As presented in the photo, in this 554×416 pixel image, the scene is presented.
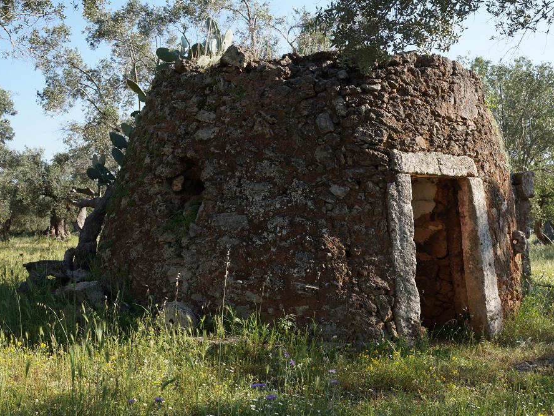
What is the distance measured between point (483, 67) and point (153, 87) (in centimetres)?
1537

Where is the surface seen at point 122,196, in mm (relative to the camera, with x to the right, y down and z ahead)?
(-1835, -138, 6199)

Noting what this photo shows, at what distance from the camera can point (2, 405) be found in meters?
3.27

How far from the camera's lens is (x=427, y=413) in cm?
343

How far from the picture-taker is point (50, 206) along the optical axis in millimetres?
19639

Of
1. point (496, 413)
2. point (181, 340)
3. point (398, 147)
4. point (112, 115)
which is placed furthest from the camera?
point (112, 115)

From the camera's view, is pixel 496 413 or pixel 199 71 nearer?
pixel 496 413

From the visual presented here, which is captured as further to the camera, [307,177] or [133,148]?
[133,148]

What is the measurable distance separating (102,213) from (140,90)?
71.7 inches

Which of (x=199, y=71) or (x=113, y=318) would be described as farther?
(x=199, y=71)

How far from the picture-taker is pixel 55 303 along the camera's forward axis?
18.0ft

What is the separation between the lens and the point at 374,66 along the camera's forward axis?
17.8 feet

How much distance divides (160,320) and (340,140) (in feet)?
8.07

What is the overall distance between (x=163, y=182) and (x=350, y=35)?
2.57m

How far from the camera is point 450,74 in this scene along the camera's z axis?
588 centimetres

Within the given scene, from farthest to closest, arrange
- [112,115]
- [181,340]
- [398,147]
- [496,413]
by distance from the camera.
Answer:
[112,115], [398,147], [181,340], [496,413]

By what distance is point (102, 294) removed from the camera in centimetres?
550

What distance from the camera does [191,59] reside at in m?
6.28

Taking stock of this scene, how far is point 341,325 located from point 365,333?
9.7 inches

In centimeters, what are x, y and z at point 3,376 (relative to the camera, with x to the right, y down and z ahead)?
(-180, 111, 348)

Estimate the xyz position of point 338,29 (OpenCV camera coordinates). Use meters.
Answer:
(0.66, -1.91, 5.39)

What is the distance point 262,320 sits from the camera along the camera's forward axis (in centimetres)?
489

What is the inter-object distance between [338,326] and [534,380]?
176 cm
